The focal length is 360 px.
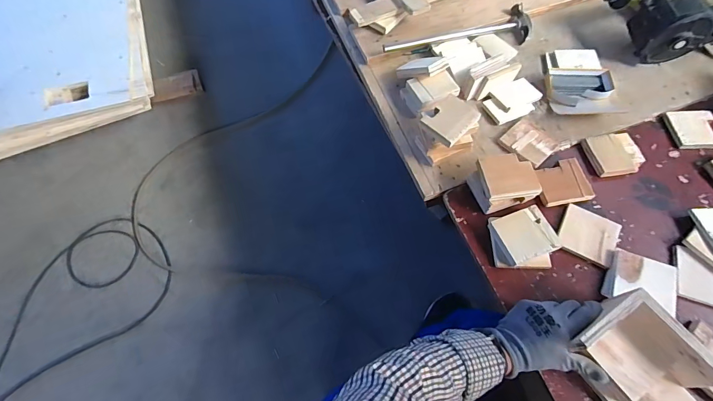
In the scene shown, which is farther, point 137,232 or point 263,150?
point 263,150

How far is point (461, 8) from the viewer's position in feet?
2.82

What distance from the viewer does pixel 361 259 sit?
125.7 cm

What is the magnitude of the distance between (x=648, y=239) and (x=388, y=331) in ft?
2.67

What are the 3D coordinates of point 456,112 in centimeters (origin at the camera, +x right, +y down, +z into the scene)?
(18.4, -16.2, 65.9)

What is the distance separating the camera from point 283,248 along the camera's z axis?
1.30 m

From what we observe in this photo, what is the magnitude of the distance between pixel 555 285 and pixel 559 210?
135 millimetres

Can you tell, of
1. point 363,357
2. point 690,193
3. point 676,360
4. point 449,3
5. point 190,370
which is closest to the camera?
point 676,360

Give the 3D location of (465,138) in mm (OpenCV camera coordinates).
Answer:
(207, -118, 680)

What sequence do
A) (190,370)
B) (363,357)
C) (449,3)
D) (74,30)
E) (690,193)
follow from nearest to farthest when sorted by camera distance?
(690,193) → (449,3) → (190,370) → (363,357) → (74,30)

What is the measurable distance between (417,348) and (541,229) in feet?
1.06

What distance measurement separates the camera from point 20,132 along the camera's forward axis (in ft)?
4.01

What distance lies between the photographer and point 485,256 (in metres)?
0.62

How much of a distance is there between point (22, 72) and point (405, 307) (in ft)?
5.30

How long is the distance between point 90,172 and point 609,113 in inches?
64.92

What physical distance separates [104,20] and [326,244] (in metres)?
1.21

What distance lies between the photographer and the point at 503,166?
2.149ft

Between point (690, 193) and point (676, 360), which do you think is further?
point (690, 193)

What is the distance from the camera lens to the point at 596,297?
57.8 cm

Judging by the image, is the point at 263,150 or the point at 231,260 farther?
the point at 263,150

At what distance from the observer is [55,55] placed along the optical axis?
4.352 feet

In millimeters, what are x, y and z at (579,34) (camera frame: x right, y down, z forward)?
(530, -393, 848)

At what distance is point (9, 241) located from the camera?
1.24 m
